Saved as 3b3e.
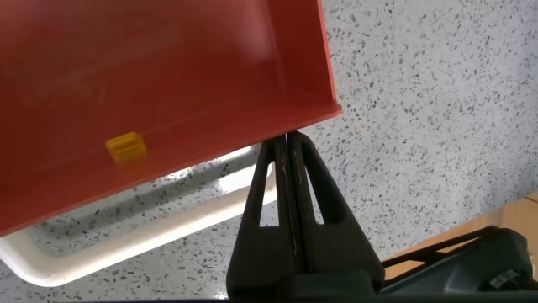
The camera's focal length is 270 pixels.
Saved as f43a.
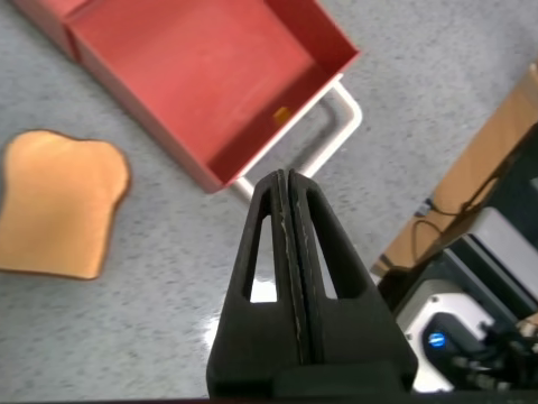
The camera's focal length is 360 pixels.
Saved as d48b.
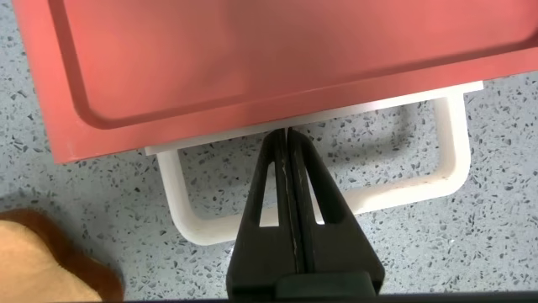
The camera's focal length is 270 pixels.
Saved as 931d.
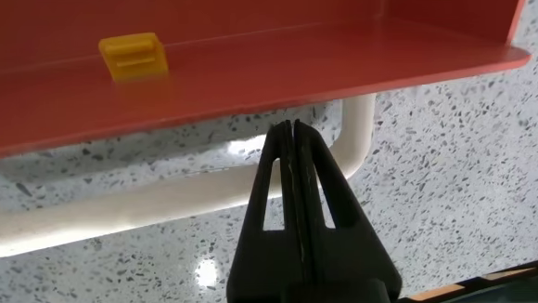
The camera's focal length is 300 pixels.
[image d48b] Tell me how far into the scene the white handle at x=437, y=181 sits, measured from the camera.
Estimated at 13.3 cm.
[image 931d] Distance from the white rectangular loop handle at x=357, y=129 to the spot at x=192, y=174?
Best guess: 7.8 cm.
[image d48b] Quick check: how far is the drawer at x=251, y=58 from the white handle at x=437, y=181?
Approximately 10.8 cm.
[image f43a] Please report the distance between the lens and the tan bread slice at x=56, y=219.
Roughly 28.1 cm.
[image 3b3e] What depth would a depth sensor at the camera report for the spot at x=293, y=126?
Around 11.2 cm.
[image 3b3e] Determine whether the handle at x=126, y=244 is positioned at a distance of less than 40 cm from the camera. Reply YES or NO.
YES
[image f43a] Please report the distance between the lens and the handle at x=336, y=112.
Close to 40.5 cm.
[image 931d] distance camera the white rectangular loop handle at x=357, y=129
Looks like 13.4 cm.
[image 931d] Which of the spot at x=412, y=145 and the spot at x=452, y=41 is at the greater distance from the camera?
That would be the spot at x=412, y=145.
